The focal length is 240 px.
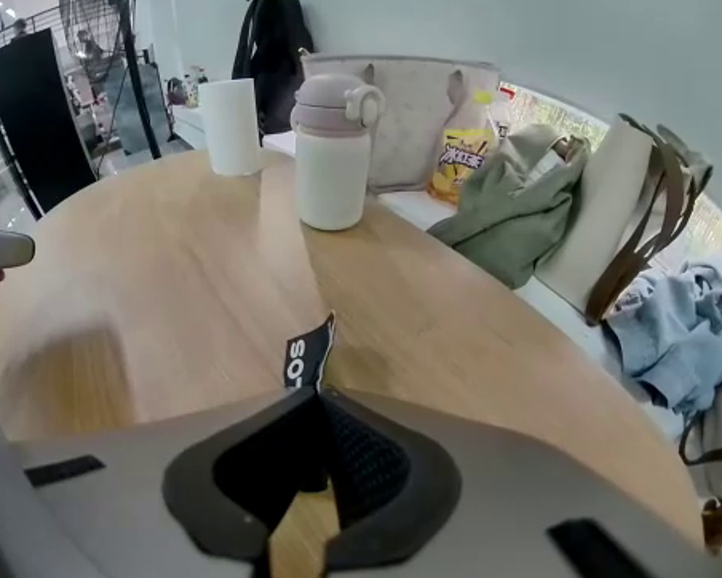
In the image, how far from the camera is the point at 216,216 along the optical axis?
227mm

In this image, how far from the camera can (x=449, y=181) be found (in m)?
0.40

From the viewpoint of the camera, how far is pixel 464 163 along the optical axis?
1.190 feet

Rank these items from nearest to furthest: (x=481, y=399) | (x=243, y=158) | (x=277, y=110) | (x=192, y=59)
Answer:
(x=481, y=399) → (x=243, y=158) → (x=277, y=110) → (x=192, y=59)

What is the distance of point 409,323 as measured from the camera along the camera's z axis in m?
0.17

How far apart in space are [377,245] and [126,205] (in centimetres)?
33.9

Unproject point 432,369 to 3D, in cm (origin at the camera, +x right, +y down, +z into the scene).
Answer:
(4.6, 5.1, 15.2)

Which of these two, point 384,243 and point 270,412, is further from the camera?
point 384,243

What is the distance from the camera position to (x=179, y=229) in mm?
206

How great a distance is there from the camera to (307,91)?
0.492 ft

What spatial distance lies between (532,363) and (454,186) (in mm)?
326

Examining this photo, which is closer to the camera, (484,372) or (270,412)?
(270,412)

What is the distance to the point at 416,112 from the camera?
353 mm

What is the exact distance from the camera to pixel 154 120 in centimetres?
146.0

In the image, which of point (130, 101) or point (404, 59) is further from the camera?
point (130, 101)

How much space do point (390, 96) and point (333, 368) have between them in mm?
401

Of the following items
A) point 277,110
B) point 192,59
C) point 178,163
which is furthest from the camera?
point 192,59

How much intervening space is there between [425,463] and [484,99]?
466 millimetres

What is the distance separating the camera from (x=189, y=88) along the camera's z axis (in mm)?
977

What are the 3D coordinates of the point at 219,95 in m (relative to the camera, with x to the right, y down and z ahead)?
(-0.170, -0.247, 0.218)

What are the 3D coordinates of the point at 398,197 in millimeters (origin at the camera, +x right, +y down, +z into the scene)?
(74, -171, 439)

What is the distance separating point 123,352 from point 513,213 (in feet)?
1.31

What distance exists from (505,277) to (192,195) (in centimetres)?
42.7
